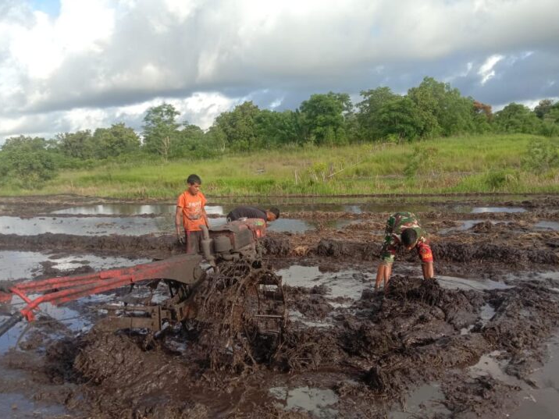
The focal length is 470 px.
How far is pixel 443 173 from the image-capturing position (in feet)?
71.6

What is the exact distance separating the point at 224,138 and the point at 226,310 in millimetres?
40512

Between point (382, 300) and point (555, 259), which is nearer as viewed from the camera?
point (382, 300)

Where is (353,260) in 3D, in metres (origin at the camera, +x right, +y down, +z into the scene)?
(1.43, 1.00, 9.02)

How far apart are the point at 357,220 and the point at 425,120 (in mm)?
23351

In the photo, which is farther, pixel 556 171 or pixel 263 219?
pixel 556 171

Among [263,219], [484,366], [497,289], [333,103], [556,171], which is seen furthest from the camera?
[333,103]

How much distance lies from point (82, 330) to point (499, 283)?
6.14 m

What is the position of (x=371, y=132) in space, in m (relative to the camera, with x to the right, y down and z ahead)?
(6.88, -5.80, 35.00)

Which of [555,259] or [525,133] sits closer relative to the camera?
[555,259]

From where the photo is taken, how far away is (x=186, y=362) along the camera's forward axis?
190 inches

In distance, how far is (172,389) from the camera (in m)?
4.38

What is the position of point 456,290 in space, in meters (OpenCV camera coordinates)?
(2.46, 1.13, 6.51)

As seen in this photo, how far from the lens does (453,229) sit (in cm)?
1165

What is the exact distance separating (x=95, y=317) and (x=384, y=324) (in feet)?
13.1

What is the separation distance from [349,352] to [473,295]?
8.05 ft

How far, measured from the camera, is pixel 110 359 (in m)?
4.53

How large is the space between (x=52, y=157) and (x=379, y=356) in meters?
31.0

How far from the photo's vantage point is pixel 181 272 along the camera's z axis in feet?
15.1

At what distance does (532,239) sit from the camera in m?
9.80

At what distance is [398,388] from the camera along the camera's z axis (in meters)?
4.18

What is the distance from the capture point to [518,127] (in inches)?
1555

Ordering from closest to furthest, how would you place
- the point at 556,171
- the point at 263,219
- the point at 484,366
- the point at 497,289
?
the point at 484,366 < the point at 263,219 < the point at 497,289 < the point at 556,171
